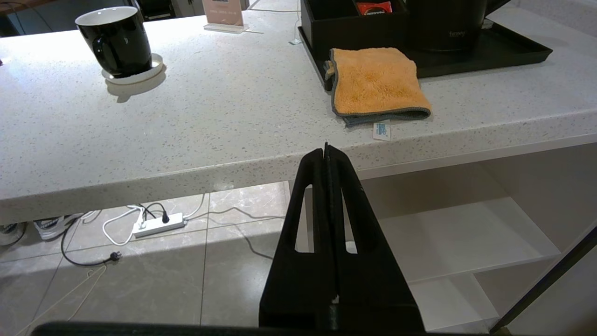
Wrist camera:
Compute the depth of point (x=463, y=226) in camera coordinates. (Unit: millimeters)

696 millimeters

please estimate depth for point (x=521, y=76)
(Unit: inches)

17 inches

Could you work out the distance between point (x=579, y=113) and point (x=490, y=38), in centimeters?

23 centimeters

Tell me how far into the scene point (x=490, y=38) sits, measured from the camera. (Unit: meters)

0.52 meters

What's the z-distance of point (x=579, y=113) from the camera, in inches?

14 inches

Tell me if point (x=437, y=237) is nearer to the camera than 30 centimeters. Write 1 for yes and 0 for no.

0

